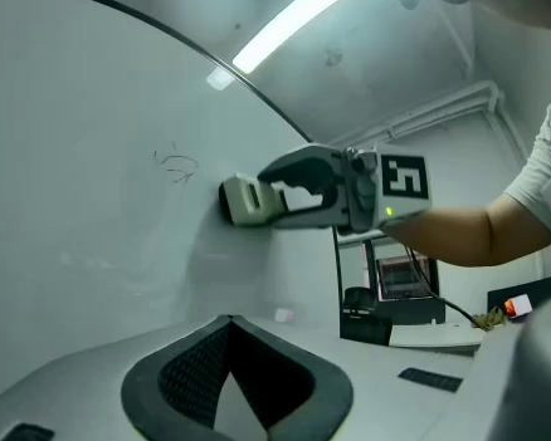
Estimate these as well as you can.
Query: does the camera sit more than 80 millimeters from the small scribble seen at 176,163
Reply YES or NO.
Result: YES
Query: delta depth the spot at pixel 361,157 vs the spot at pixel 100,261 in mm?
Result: 115 millimeters
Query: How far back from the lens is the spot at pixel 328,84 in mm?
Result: 1655 millimeters
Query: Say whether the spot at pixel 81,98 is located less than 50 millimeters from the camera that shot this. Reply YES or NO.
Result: NO
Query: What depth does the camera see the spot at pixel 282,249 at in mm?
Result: 299 millimeters
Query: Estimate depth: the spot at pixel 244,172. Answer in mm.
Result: 265 millimeters
